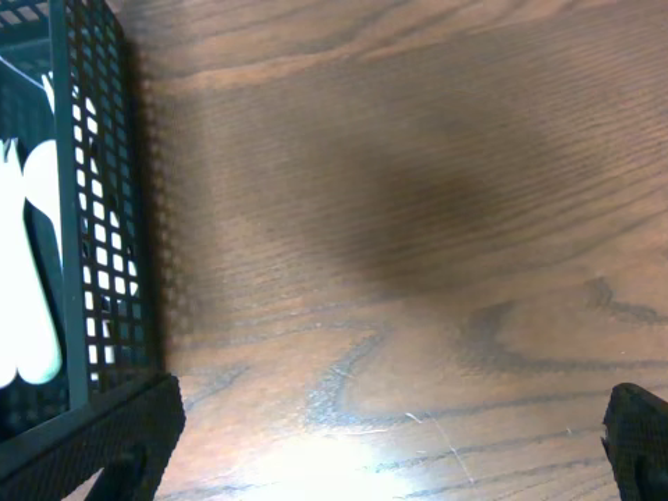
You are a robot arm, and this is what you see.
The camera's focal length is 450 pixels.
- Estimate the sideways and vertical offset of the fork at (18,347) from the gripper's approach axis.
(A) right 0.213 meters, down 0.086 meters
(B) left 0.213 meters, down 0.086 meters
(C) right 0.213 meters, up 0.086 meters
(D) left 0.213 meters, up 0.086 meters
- B
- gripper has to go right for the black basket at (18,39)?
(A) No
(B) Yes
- A
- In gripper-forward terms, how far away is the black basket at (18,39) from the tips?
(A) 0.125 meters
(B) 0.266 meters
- B
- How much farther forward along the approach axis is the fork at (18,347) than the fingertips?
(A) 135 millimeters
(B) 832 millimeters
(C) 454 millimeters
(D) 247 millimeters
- A
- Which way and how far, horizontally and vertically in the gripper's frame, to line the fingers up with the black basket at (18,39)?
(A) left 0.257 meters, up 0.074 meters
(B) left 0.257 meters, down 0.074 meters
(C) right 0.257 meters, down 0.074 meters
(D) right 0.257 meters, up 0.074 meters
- A
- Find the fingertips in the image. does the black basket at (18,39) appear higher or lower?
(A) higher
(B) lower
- A
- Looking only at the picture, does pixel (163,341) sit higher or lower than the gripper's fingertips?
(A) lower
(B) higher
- B
